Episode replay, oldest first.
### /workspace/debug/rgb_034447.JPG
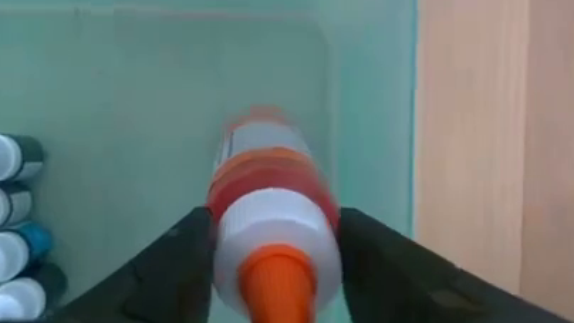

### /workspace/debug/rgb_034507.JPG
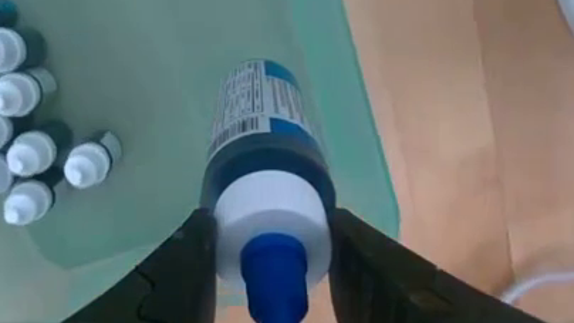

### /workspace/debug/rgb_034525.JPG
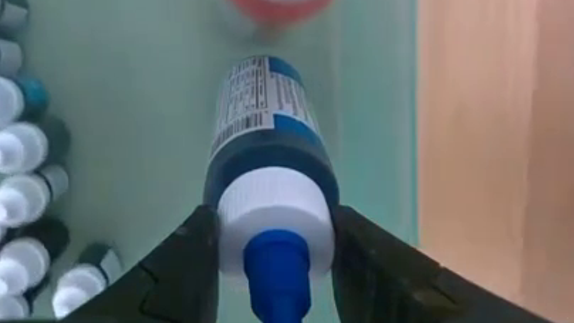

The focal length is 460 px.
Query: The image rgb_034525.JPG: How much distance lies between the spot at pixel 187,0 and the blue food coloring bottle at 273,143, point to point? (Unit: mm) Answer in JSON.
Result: {"estimate_mm": 103}
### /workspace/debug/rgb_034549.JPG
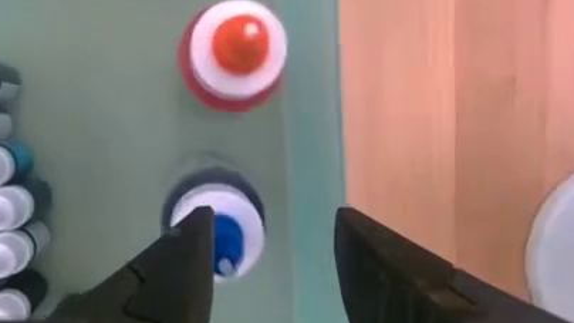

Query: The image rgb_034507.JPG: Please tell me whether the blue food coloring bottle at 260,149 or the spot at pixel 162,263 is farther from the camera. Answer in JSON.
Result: {"estimate": "blue food coloring bottle at 260,149"}
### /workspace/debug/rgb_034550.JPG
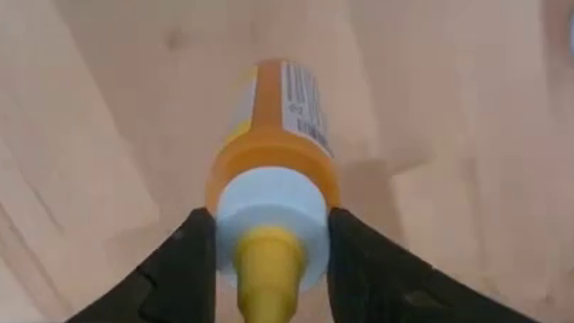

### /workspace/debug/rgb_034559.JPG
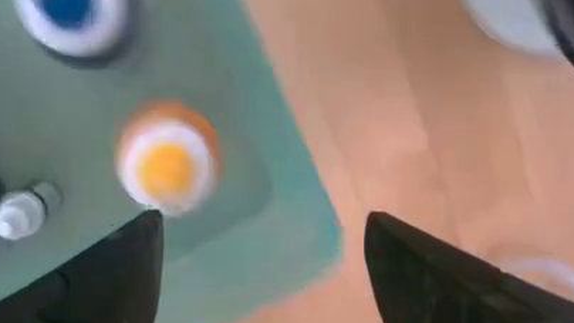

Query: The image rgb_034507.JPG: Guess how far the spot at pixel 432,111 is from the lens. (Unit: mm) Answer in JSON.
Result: {"estimate_mm": 252}
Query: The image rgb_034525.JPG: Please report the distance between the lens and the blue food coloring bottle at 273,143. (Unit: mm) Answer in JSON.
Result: {"estimate_mm": 111}
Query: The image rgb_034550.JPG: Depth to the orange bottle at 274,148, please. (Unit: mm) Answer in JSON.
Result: {"estimate_mm": 110}
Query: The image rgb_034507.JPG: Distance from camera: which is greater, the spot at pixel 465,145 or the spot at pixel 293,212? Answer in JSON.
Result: {"estimate": "spot at pixel 465,145"}
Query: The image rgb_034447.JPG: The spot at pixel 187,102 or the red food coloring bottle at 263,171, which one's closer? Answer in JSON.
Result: {"estimate": "red food coloring bottle at 263,171"}
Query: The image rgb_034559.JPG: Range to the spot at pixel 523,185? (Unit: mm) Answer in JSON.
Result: {"estimate_mm": 282}
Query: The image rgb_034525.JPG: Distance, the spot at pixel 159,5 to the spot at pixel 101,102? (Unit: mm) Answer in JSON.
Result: {"estimate_mm": 47}
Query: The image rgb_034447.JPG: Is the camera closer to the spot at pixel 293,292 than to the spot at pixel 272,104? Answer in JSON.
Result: {"estimate": true}
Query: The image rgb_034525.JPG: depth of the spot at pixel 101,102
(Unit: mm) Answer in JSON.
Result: {"estimate_mm": 186}
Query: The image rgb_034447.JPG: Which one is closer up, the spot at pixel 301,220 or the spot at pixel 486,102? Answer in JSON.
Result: {"estimate": "spot at pixel 301,220"}
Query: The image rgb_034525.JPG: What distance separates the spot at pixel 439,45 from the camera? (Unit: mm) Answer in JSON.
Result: {"estimate_mm": 208}
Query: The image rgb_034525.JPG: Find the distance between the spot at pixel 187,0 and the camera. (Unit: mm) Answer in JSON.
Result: {"estimate_mm": 185}
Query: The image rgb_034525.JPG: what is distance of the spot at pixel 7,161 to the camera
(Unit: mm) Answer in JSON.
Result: {"estimate_mm": 146}
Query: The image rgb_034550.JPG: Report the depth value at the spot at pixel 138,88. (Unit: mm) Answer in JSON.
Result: {"estimate_mm": 249}
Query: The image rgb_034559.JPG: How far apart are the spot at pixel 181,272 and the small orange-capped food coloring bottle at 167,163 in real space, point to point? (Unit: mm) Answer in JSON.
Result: {"estimate_mm": 127}
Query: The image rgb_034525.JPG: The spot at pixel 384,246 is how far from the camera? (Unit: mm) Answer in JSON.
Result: {"estimate_mm": 85}
